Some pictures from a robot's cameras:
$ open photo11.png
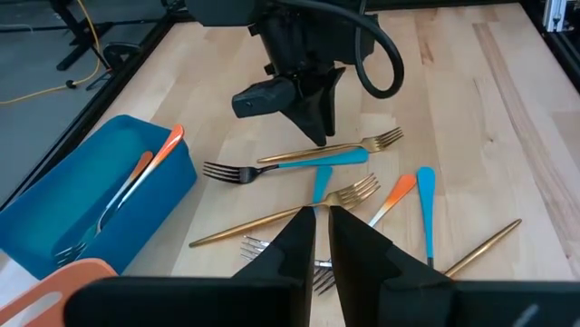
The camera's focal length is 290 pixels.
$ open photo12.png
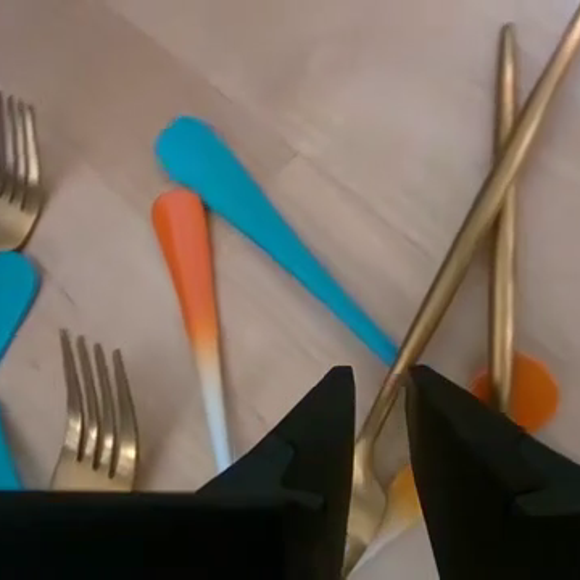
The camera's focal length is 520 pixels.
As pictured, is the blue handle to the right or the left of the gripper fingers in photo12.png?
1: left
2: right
1
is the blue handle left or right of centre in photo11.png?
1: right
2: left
1
